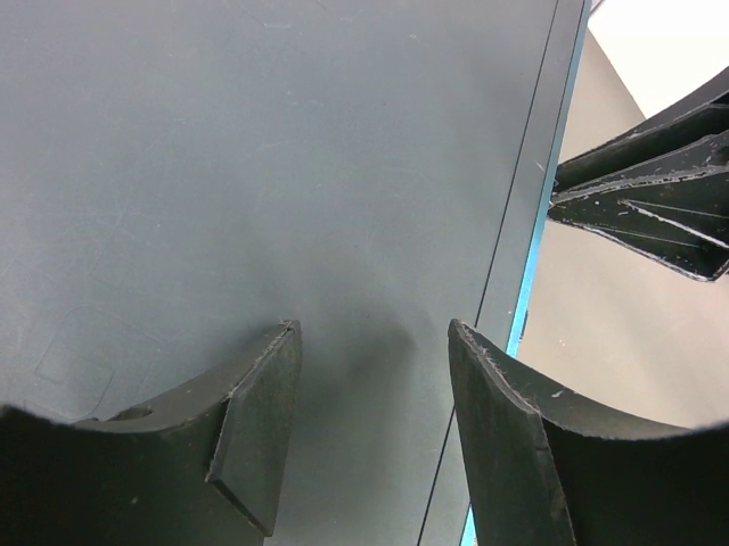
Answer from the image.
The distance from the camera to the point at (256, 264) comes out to 156 mm.
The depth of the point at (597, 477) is 51 mm.
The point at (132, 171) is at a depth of 151 mm.
